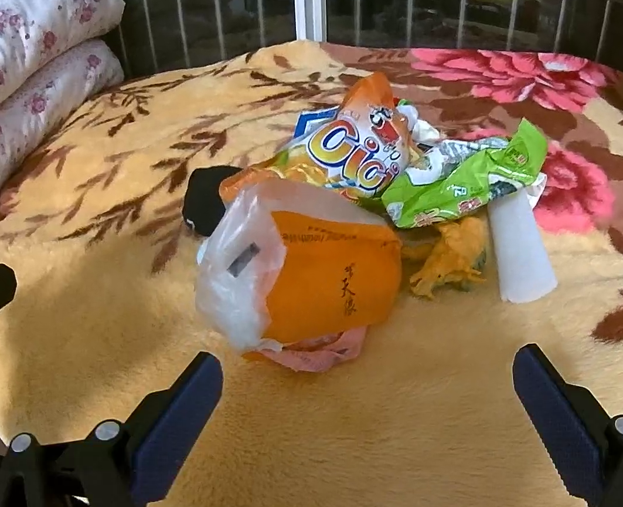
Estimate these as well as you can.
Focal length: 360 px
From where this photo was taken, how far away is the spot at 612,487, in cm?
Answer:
roughly 3.7 cm
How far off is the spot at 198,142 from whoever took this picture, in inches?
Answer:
roughly 15.6 in
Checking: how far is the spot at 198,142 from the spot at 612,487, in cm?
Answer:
roughly 44.1 cm
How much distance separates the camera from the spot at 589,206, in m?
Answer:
roughly 0.273 m
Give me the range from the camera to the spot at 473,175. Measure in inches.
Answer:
roughly 8.0 in
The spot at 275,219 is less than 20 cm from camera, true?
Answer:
yes
